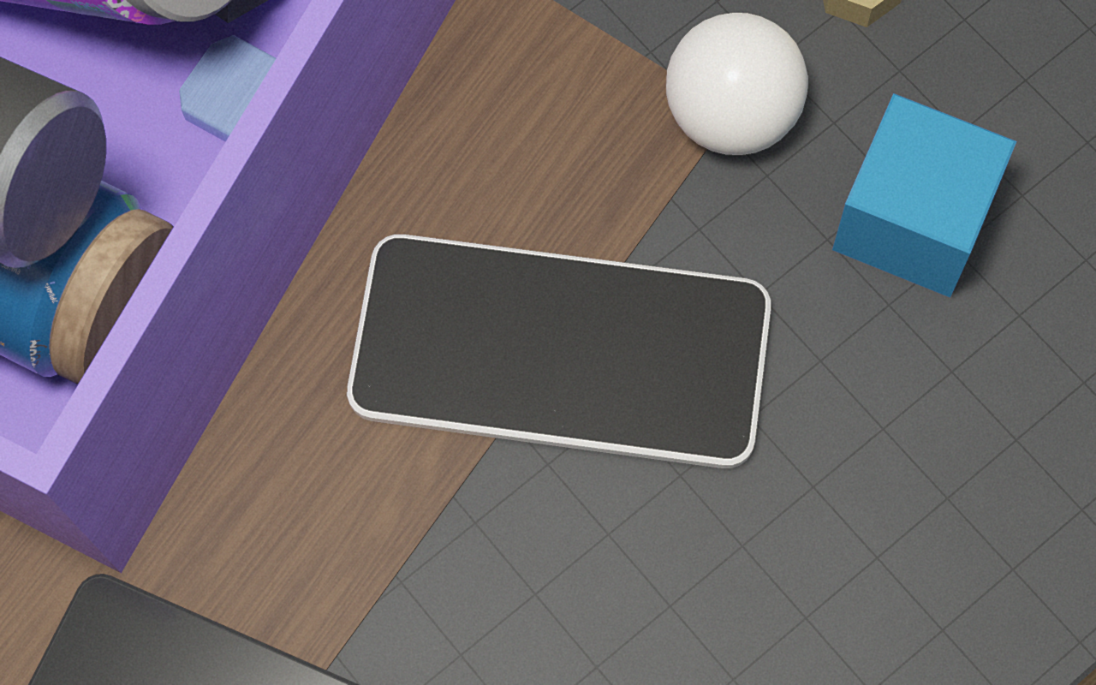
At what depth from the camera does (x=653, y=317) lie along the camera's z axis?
0.86 meters

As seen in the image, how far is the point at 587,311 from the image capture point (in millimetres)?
858

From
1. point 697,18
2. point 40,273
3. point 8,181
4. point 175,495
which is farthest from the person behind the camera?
point 697,18

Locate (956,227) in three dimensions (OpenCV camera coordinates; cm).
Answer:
(15.5, -4.4, 82.2)

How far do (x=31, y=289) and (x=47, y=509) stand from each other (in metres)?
0.09

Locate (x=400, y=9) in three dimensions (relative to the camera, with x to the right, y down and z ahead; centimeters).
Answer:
(-5.8, -13.1, 84.8)

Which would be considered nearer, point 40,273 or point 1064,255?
point 40,273

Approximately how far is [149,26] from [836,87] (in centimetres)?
28.9

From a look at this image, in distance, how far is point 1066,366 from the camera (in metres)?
0.86

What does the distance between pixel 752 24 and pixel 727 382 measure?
141mm

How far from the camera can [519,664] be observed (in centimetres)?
82.3

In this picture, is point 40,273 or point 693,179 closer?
point 40,273

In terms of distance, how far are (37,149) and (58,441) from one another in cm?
9.9

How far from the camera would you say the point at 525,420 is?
0.84 meters

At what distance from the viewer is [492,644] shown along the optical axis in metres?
0.83

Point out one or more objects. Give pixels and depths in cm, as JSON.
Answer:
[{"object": "block", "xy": [922, 194], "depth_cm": 82.7}]

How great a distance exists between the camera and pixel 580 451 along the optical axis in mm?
850

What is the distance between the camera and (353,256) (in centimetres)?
87.7
